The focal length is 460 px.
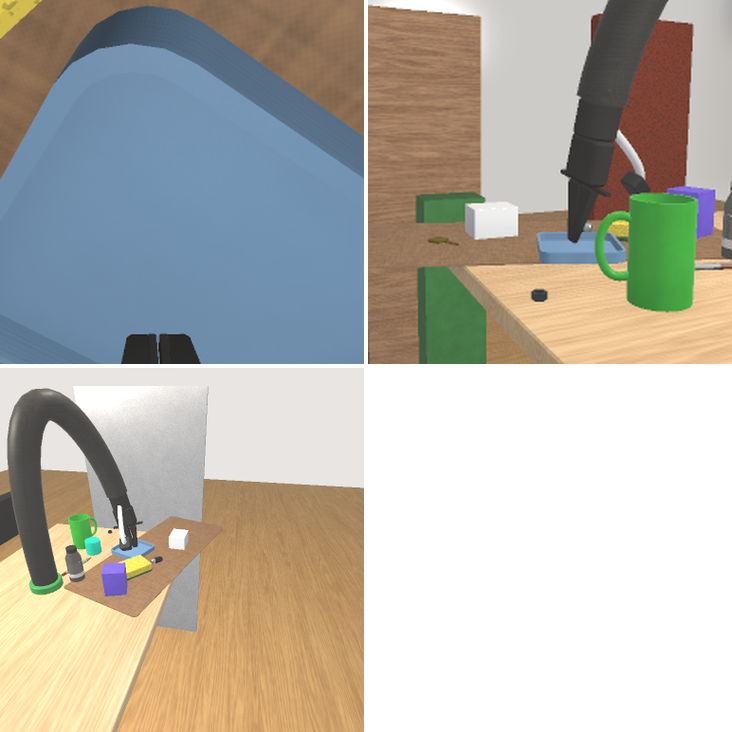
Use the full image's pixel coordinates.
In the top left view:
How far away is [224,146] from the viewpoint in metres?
0.09

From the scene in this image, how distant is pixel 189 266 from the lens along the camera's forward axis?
0.12 metres

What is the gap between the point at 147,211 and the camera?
0.10 metres

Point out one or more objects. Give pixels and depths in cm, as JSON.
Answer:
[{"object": "tray", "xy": [229, 249], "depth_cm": 11.1}]

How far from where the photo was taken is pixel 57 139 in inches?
3.73

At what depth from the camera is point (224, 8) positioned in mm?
78

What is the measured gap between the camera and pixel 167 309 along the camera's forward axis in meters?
0.13
